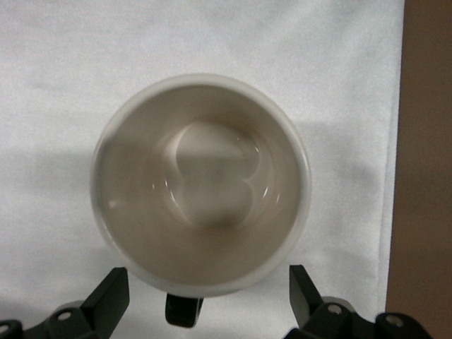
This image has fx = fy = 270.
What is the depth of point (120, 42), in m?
0.201
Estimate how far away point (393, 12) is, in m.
0.185
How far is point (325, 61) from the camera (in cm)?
18.9
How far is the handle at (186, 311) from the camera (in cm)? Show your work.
Real size ≈ 1.8 cm
Edge pixels: (165, 309), (198, 313)
Size in the image = √((198 - 165)² + (313 - 309)²) = 33 px
Distance = focal length · real size / size in the image = 270 · 1.8 / 33 = 14.7 cm
